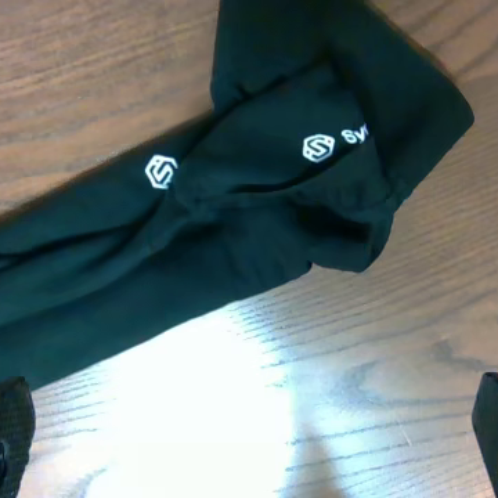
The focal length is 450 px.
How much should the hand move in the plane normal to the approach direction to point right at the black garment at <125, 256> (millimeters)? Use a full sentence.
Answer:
The sideways and vertical offset from the gripper's axis to the black garment at <125, 256> is 87 mm to the left and 63 mm down.
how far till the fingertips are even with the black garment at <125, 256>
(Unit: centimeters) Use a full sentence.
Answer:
Counting only the direction the gripper points, the black garment at <125, 256> is ahead of the jaw tips by 20.6 cm.
